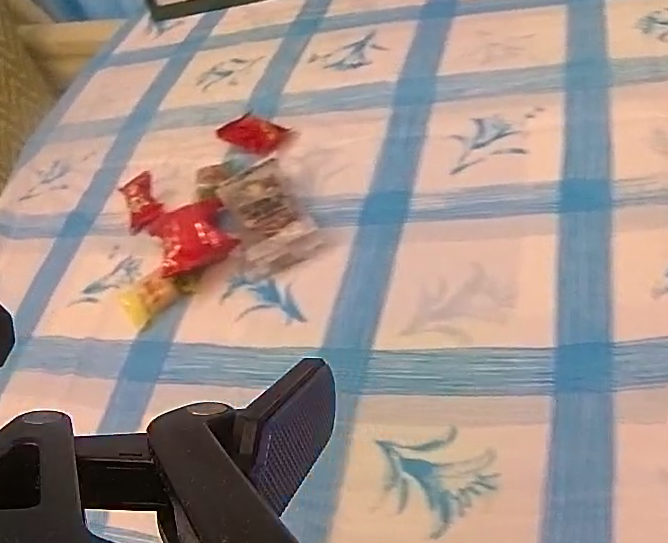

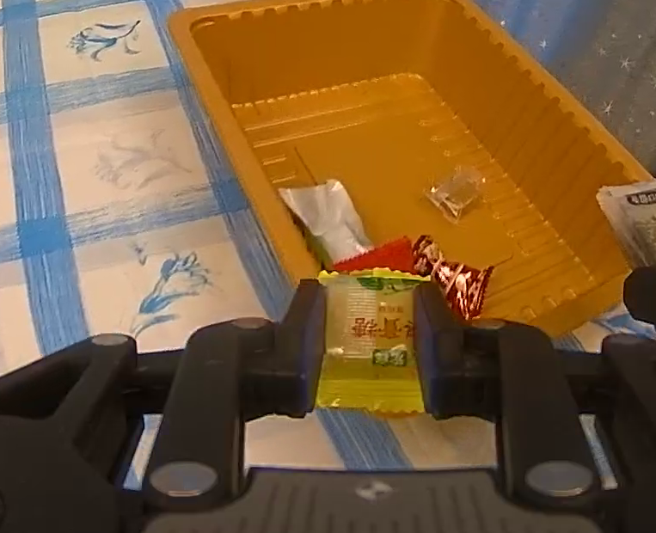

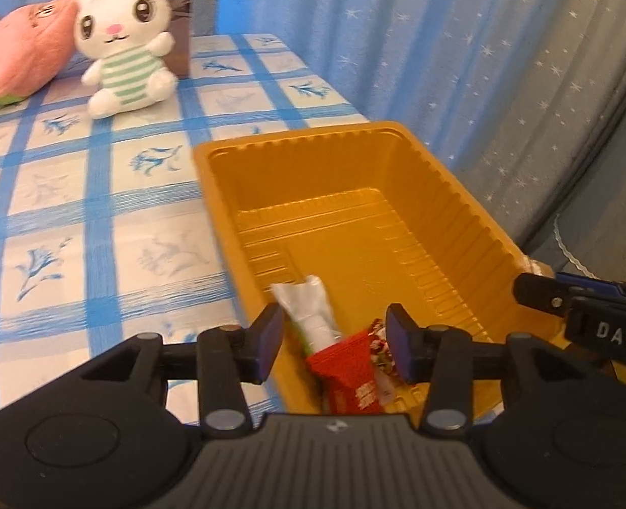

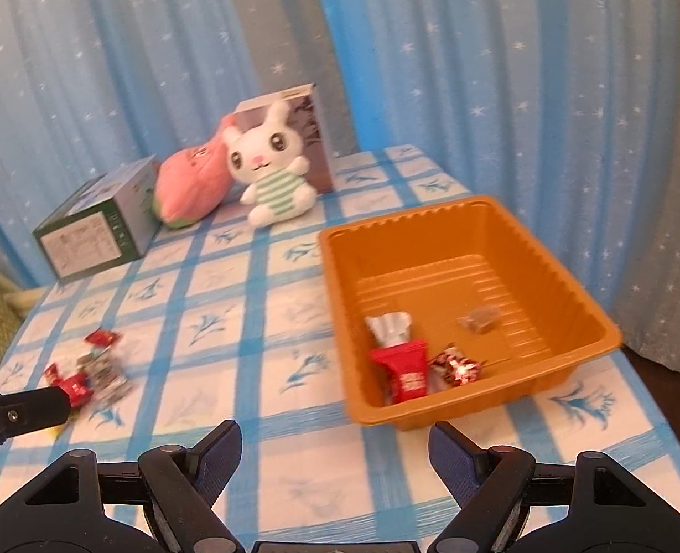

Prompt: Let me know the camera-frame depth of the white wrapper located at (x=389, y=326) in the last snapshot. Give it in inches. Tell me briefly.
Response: Looks like 15.0 inches.

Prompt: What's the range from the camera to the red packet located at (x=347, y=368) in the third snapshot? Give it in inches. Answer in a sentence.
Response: I'd estimate 8.9 inches.

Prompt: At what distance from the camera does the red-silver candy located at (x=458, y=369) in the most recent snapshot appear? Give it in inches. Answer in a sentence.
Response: It's 13.2 inches away.

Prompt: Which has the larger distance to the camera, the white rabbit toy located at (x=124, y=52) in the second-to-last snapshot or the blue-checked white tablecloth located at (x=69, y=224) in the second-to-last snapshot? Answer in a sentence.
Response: The more distant is the white rabbit toy.

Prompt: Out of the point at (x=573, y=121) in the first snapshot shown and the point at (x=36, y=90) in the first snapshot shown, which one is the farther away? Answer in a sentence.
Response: My answer is the point at (x=36, y=90) in the first snapshot shown.

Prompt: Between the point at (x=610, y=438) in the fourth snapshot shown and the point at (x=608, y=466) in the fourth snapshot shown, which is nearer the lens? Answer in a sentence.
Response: The point at (x=608, y=466) in the fourth snapshot shown is nearer the lens.

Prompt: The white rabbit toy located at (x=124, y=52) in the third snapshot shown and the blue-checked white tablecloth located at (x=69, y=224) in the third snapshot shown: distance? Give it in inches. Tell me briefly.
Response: Approximately 8.3 inches.

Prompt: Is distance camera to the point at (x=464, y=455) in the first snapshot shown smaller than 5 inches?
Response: no

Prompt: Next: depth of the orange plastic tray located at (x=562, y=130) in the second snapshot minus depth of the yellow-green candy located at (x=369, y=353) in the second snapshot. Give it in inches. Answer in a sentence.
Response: The orange plastic tray located at (x=562, y=130) in the second snapshot is 9.0 inches farther back.

